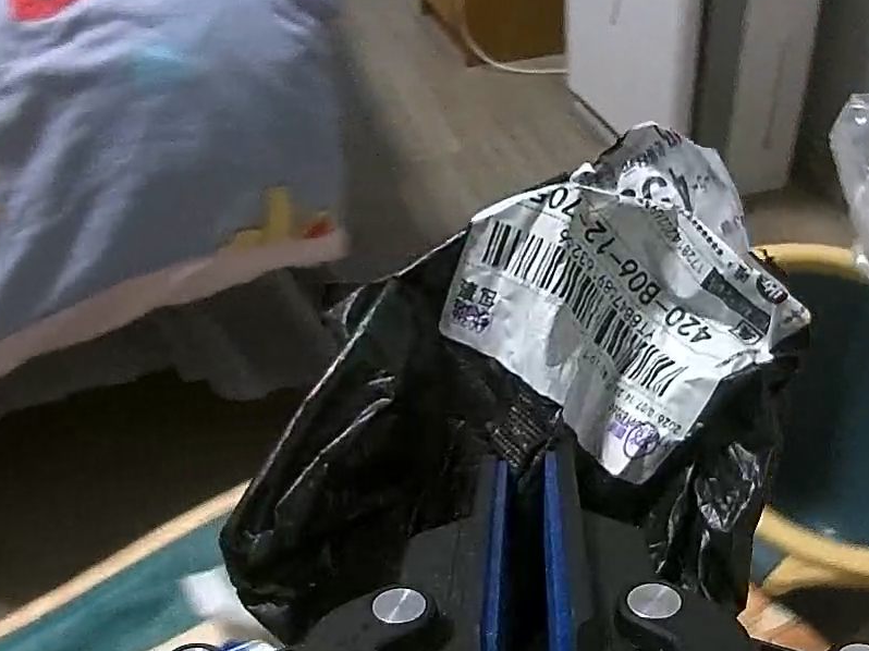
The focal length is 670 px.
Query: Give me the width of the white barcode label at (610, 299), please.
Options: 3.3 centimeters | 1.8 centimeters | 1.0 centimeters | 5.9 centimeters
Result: 5.9 centimeters
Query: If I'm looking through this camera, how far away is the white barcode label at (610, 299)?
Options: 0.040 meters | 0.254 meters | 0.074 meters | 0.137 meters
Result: 0.137 meters
